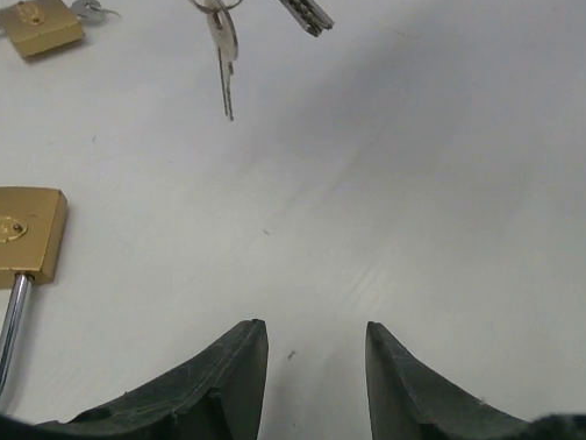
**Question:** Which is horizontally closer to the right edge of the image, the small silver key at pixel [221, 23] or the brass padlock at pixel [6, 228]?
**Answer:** The small silver key

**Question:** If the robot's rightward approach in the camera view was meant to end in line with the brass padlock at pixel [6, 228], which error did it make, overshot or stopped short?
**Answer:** Overshot

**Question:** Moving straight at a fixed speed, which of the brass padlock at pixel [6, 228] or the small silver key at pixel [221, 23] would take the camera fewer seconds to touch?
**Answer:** The small silver key

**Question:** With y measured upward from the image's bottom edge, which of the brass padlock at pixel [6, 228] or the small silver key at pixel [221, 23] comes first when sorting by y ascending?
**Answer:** The brass padlock

